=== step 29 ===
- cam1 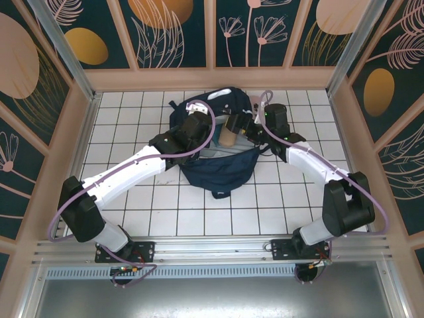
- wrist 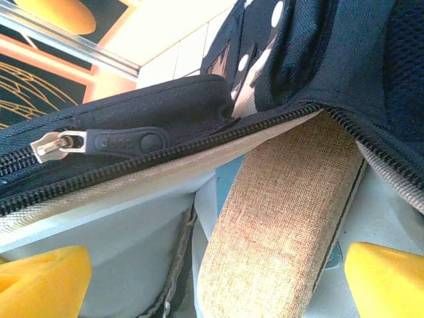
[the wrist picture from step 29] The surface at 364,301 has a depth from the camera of 8.3 cm.
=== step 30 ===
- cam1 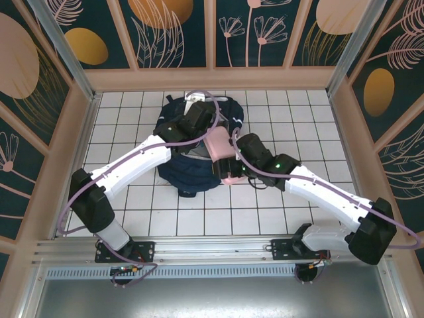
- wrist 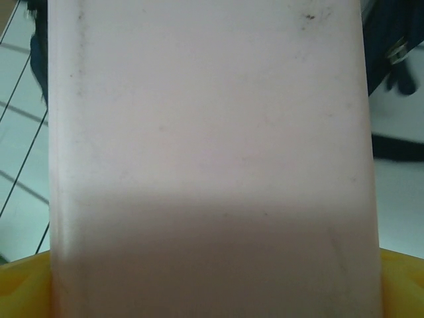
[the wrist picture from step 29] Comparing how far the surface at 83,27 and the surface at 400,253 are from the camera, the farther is the surface at 83,27.
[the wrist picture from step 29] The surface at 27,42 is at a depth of 63.5 cm.
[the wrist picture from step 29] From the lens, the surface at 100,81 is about 74.5 cm away.
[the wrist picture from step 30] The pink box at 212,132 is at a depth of 7.0 cm.
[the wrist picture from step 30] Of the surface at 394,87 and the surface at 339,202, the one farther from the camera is the surface at 394,87.
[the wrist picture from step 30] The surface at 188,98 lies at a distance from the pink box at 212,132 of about 1.1 cm.
